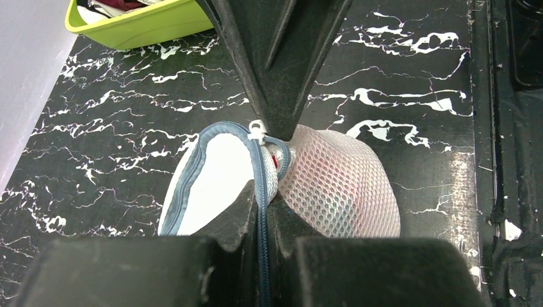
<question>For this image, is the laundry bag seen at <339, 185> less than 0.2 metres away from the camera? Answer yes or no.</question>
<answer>Yes</answer>
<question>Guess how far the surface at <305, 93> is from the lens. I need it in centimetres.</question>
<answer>Maybe 13.5 centimetres.</answer>
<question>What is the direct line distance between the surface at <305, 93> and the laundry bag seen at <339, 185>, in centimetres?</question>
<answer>Roughly 6.4 centimetres in a straight line.</answer>
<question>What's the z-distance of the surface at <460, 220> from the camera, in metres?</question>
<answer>It's about 0.227 metres away.</answer>
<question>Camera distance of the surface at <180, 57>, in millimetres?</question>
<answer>That's 436 millimetres.</answer>
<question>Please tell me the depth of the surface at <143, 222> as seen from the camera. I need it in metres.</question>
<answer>0.349 metres, roughly.</answer>
